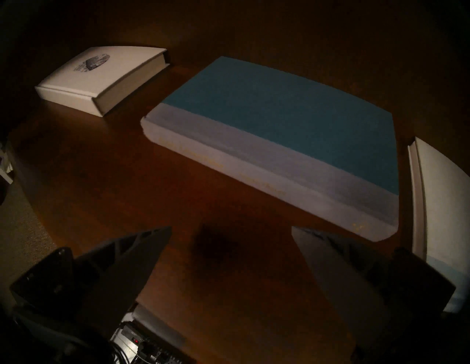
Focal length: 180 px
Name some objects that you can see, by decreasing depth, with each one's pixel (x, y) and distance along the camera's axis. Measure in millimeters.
1. white book: [94, 81], 218 mm
2. blue and gray book: [329, 153], 147 mm

